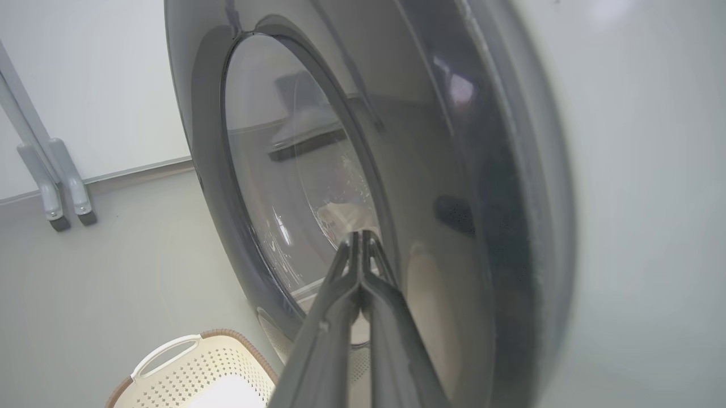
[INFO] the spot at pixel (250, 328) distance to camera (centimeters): 67.7
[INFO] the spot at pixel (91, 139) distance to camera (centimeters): 94.8
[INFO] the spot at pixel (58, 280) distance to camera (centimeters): 69.8
